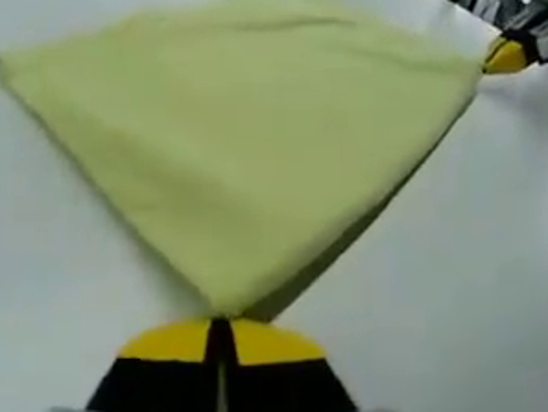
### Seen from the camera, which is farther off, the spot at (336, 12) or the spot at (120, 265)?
Farther: the spot at (336, 12)

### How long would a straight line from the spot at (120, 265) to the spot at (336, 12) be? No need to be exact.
Around 348 mm, point to point.

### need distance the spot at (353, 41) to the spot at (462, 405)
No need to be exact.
Close to 298 mm.

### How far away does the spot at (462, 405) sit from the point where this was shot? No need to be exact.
Around 133 mm.

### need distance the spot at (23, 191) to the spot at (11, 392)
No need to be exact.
~90 mm

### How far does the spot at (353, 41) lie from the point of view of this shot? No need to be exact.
It's about 325 mm away.

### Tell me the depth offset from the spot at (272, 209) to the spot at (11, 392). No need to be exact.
Close to -69 mm.

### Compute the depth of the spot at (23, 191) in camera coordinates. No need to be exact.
Depth: 146 mm.

